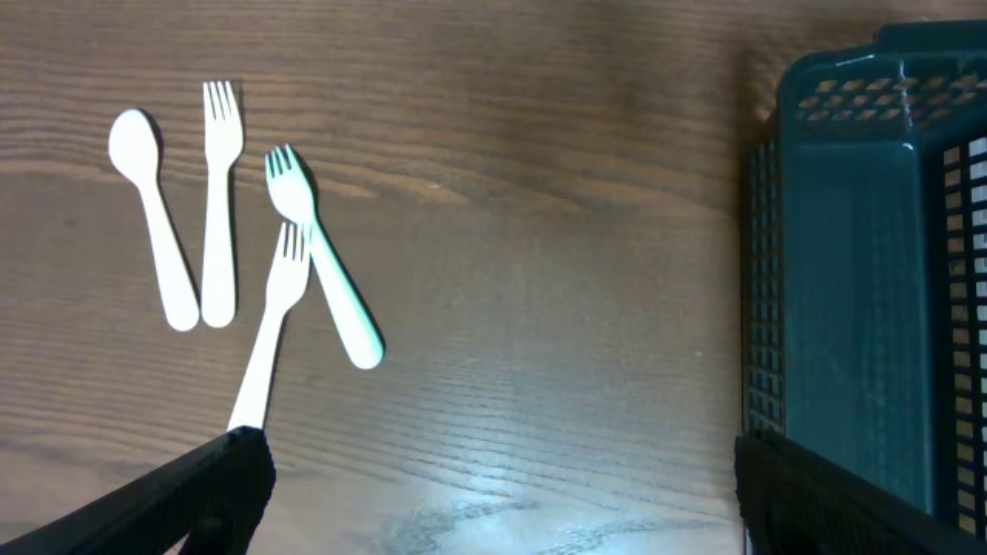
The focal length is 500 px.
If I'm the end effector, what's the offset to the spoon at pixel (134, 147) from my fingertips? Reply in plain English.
25.2 cm left, 0.3 cm up and 27.9 cm forward, gripper frame.
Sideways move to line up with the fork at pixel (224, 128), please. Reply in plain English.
About 18.7 cm left, I think.
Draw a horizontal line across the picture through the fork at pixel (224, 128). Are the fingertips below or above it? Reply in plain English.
In the picture, the fingertips are below the fork at pixel (224, 128).
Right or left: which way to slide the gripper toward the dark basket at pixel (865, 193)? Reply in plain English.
Right, judging by the image.
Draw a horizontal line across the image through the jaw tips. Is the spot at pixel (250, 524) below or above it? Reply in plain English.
The spot at pixel (250, 524) appears below the jaw tips in the image.
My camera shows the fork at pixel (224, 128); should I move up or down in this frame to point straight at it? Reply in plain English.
I'd say up.
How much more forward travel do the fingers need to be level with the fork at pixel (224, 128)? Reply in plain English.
28.0 cm.
